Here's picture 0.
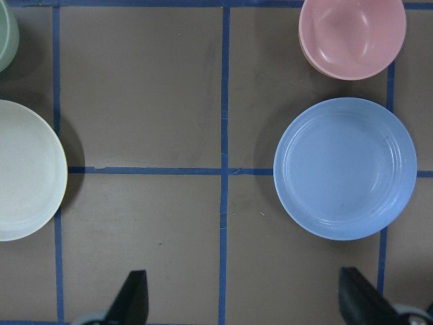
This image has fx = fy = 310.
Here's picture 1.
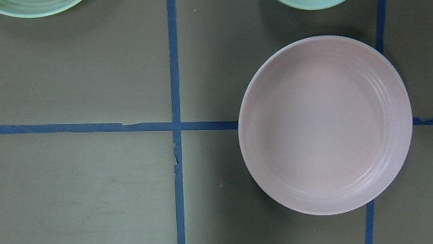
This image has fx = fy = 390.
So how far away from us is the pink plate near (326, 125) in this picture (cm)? Approximately 46.9 cm.
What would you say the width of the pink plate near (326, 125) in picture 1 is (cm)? Something like 20.1 cm.
